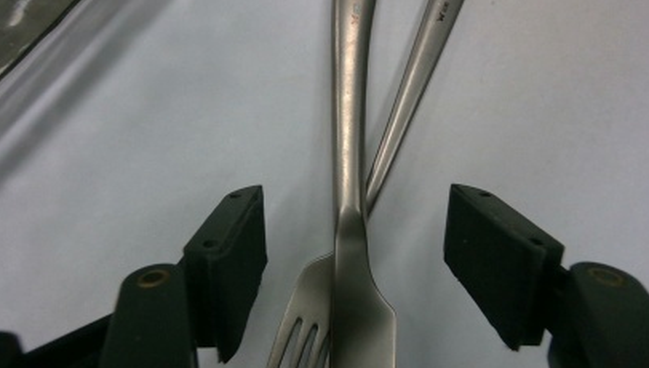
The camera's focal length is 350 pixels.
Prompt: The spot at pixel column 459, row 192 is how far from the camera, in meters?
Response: 0.092 meters

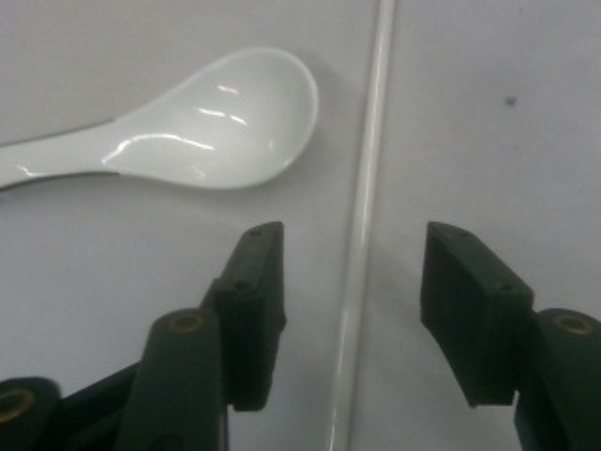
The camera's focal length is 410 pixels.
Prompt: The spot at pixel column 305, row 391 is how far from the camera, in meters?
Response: 0.135 meters

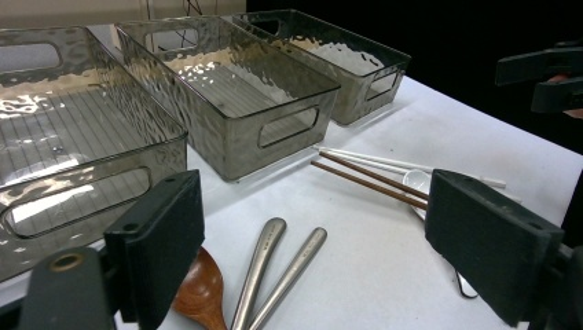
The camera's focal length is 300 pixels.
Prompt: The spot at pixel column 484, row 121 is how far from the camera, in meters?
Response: 0.509 meters

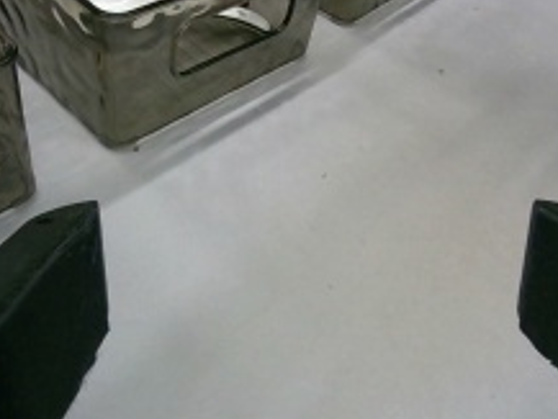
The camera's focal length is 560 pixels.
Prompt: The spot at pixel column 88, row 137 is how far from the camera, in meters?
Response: 0.275 meters

